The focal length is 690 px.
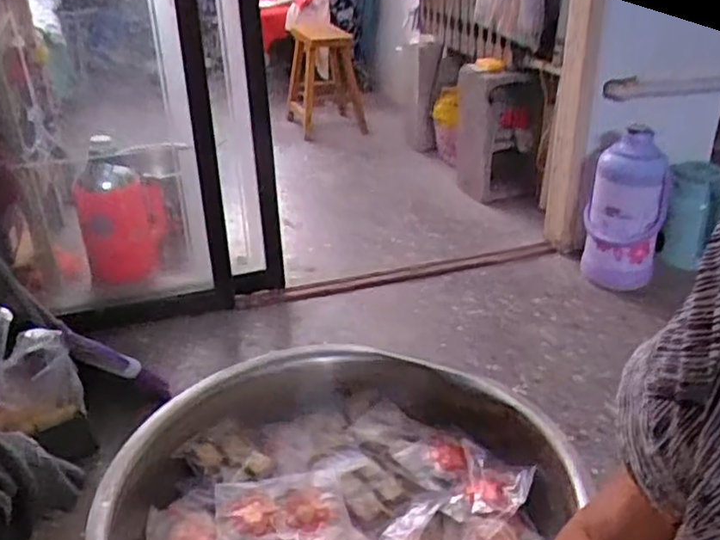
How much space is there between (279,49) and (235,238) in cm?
70.8

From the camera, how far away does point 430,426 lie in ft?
3.64

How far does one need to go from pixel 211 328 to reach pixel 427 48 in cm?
103.6

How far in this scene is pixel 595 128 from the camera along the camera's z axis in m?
1.50

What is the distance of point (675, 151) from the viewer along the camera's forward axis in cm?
148.3

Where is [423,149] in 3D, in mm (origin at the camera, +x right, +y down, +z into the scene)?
(193, -366, 2096)

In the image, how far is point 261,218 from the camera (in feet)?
5.18

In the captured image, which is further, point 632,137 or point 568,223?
point 568,223

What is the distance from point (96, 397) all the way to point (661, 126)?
49.76 inches

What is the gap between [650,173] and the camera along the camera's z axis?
1.42m

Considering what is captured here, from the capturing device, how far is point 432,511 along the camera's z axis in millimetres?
981

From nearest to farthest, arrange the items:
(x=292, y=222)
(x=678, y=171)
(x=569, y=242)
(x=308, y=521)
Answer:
(x=308, y=521) → (x=678, y=171) → (x=569, y=242) → (x=292, y=222)

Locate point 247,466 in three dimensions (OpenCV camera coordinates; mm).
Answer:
(-175, 306, 1075)

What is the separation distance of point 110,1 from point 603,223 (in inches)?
40.82

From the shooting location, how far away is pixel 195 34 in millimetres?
1189

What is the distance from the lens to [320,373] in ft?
3.80

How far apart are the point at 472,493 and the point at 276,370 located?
36.7cm

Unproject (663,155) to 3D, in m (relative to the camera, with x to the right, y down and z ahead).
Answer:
(0.626, -0.237, 1.430)

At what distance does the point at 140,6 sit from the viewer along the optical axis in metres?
1.17

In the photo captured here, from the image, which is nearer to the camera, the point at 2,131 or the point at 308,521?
the point at 308,521

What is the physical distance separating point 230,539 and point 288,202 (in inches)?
43.83

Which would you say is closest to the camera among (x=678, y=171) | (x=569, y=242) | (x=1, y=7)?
(x=1, y=7)

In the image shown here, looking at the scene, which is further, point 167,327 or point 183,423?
point 167,327
